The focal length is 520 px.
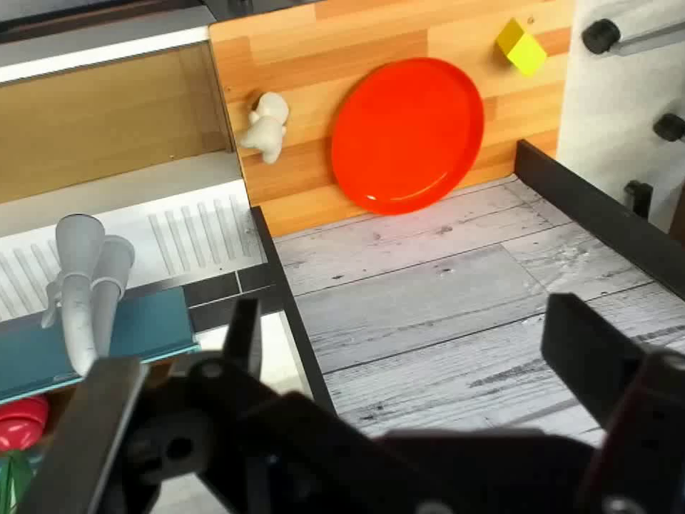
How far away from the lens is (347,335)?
1.591 feet

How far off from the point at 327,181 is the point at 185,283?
0.712 feet

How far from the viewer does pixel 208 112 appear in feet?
2.060

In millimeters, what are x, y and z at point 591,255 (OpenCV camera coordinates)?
(246, -1, 532)

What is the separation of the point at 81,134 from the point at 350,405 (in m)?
0.444

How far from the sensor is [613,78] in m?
1.105

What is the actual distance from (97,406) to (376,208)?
1.776 ft

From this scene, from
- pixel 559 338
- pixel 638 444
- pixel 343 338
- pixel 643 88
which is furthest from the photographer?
pixel 643 88

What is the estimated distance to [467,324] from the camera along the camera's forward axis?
0.478 metres

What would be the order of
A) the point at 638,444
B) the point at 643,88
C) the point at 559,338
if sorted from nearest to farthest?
the point at 638,444 → the point at 559,338 → the point at 643,88

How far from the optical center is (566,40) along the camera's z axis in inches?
23.37

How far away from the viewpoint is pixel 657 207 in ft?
4.345

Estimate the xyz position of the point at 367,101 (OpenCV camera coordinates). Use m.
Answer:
(0.026, -0.166, 0.563)

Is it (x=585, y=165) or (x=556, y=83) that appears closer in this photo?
(x=556, y=83)

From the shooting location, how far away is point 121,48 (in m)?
0.497

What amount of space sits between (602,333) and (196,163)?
1.901 feet

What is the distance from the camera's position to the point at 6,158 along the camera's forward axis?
0.588 m

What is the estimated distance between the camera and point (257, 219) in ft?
1.959

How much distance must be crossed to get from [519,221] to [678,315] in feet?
0.605

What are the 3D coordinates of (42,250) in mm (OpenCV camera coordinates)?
(-337, -7, 573)

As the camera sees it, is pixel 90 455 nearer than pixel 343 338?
Yes

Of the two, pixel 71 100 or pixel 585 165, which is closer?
pixel 71 100

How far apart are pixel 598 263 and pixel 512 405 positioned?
19.7 centimetres
